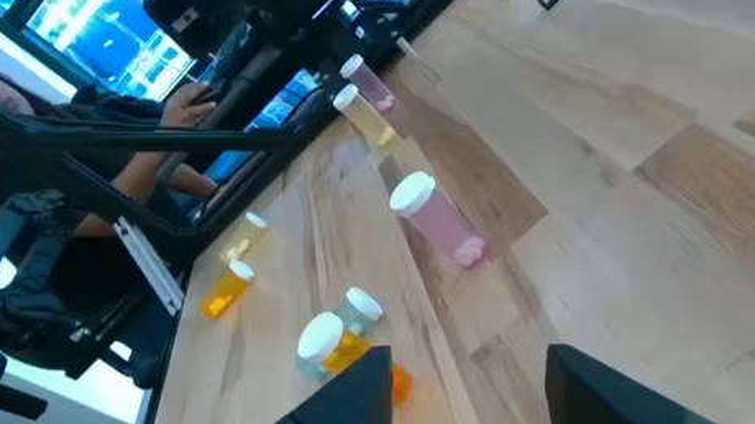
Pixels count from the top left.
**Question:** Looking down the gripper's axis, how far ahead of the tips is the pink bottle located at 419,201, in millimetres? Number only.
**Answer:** 184

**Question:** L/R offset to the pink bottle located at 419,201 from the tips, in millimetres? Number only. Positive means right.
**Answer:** -16

